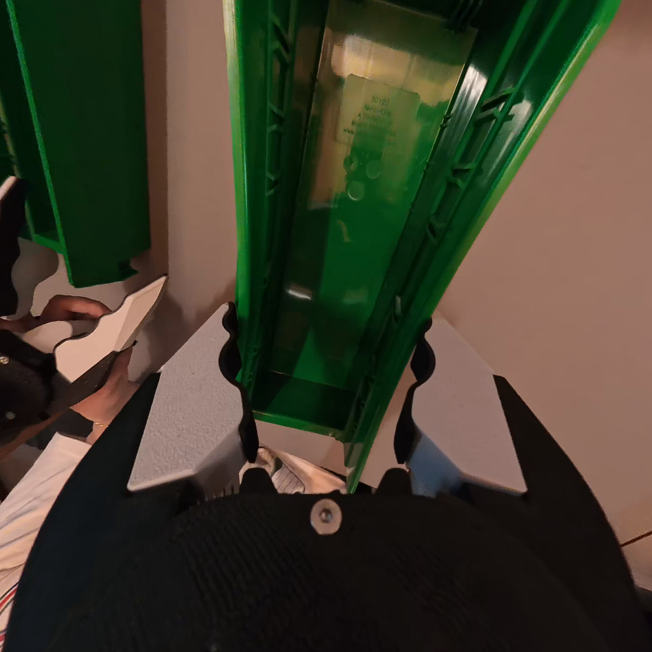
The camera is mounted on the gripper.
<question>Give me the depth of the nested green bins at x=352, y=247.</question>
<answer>7.2 inches</answer>
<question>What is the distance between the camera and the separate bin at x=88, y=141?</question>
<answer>7.9 inches</answer>
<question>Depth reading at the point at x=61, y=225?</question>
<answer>7.9 inches</answer>
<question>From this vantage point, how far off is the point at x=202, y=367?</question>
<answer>3.5 inches</answer>
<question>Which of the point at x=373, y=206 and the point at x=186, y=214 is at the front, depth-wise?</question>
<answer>the point at x=373, y=206</answer>
